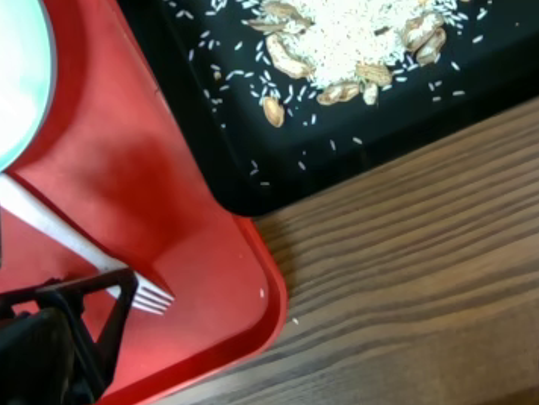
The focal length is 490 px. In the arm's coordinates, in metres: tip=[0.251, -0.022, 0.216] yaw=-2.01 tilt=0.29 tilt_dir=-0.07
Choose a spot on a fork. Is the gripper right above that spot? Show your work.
Fork: at (161, 301)
Spot straight below the gripper: (344, 155)
Error right in the picture ≈ -0.129 m
Error up in the picture ≈ -0.110 m
Picture right, in the arm's axes = (cos(yaw), sin(yaw)) = (cos(-2.01), sin(-2.01)) = (-0.425, -0.905)
Picture up, in the arm's axes = (-sin(yaw), cos(yaw)) = (0.905, -0.425)
Move = error right * picture right + error up * picture up = -0.129 * (-0.425, -0.905) + (-0.110) * (0.905, -0.425) = (-0.045, 0.163) m
New position = tip + move = (0.251, -0.022) + (-0.045, 0.163) = (0.206, 0.141) m
Distance to move = sqrt((-0.045)^2 + 0.163^2) = 0.169 m
Lined up (within 0.02 m)? 0.169 >= 0.02, so no
